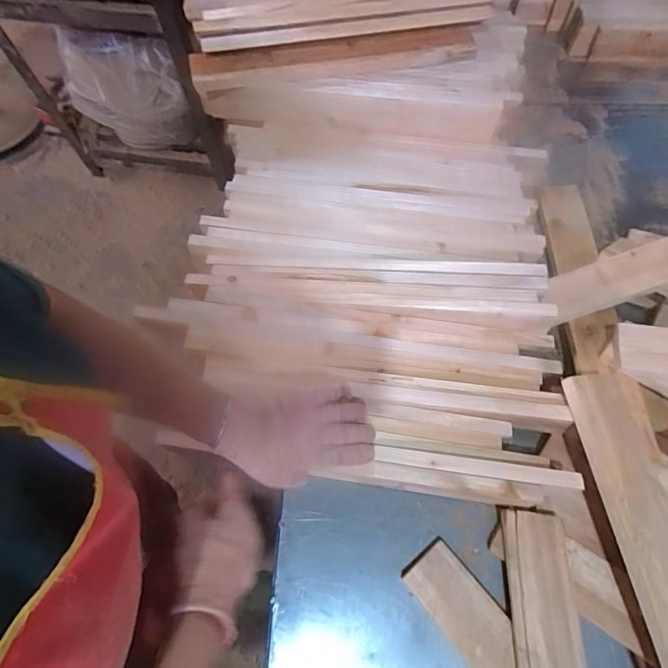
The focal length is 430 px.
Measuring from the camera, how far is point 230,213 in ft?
2.33

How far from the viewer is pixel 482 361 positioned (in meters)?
0.60

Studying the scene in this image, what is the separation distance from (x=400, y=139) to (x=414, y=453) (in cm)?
54.9

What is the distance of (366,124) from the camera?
0.77m

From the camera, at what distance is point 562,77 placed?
3.175 feet

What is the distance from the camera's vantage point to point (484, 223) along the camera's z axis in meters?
0.69

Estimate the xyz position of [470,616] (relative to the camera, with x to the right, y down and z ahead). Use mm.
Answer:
(161, 334, 512)

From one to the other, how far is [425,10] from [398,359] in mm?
608

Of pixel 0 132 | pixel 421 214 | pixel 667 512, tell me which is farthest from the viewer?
pixel 0 132

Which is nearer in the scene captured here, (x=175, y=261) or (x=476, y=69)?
(x=476, y=69)

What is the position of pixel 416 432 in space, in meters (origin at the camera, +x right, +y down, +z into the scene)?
(0.106, 0.127, 0.557)

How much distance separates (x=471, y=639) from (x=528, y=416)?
26.7 centimetres

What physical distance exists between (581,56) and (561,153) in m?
0.34

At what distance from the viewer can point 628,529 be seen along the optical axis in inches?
18.52

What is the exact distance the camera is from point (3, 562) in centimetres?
22.2

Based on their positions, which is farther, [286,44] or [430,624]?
[286,44]

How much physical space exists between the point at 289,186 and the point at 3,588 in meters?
0.64

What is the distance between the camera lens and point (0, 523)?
227 mm

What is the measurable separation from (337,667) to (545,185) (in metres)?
0.82

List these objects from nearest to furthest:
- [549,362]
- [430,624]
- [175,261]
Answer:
[430,624] < [549,362] < [175,261]

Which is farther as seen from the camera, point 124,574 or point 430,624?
point 430,624

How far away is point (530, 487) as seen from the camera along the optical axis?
51.0cm

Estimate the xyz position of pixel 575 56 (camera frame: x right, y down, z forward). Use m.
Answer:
(0.550, -0.634, 0.986)
